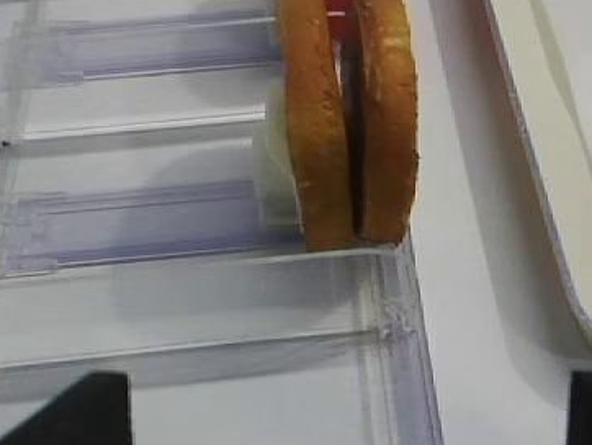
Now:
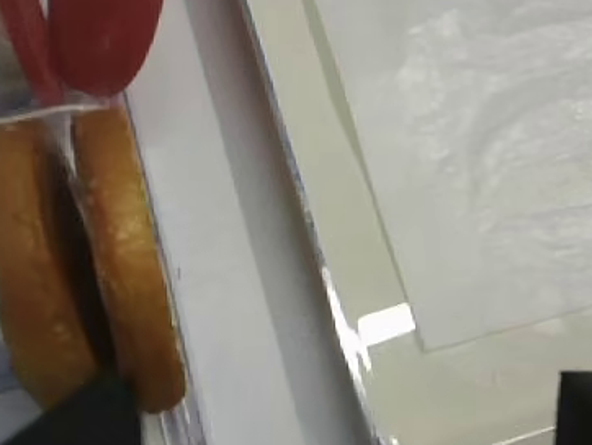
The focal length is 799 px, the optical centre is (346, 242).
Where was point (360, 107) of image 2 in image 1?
[577, 76]
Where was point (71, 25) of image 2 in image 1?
out of view
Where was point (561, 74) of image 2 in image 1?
out of view
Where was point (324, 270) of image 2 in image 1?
[537, 173]
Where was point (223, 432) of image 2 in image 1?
[428, 309]
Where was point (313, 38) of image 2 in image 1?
[538, 25]
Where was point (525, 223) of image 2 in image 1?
out of view
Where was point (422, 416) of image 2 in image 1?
out of view
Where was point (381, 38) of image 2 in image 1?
out of view
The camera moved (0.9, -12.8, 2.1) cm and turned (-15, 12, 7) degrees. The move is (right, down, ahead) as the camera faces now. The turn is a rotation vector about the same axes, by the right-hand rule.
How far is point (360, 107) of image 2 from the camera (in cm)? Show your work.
Same point in image 1: (577, 76)
Lens distortion: small
Without the rotation = (577, 76) rotated by (15, -12, -7) degrees = (380, -169)
Parallax in y = -169 - 107 = -276 px
Pixels from centre = -169 - 242 = -411 px
Depth = (focal length × move down - pixels from centre × move ahead) / parallax = (799 × (-12.8) - (-411) × 2.1) / (-276) = (-10227.2 - (-863.1)) / (-276) = -9364.1 / (-276) = 33.9 cm
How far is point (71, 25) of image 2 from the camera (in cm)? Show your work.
Same point in image 1: out of view, so can't triangulate
Estimated depth ≈ 30.8 cm
